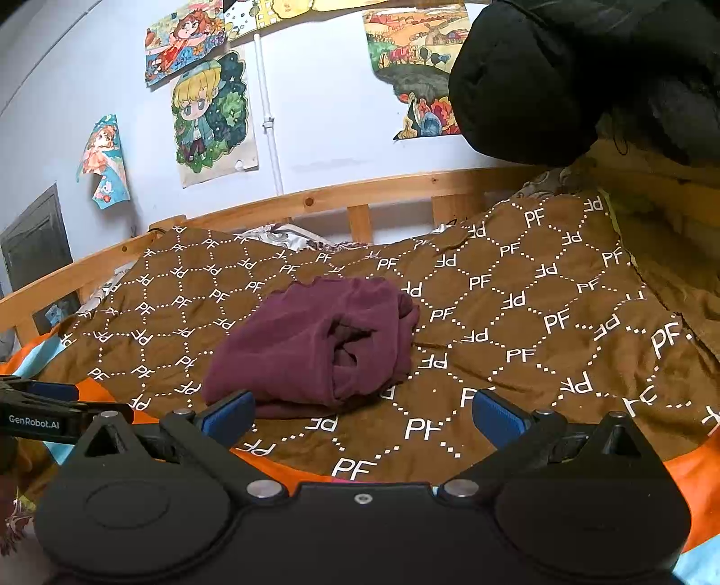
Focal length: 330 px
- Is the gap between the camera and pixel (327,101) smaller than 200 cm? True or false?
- true
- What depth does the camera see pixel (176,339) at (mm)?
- 484 mm
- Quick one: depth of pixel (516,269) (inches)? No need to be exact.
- 17 in
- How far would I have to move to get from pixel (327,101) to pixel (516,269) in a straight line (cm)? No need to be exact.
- 61 cm
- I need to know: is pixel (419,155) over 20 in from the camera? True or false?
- true
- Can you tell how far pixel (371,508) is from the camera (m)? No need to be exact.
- 0.05 m
